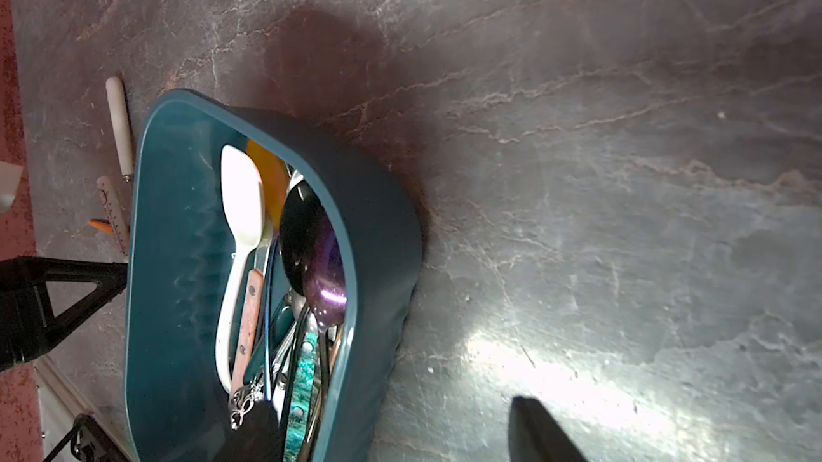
For a narrow frame that holds only half the photo, right or left, which half should go in so the handle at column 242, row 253 is included? left
If a wipe transition reveals the image starting from the right edge, is the gripper revealed before or after the handle? before
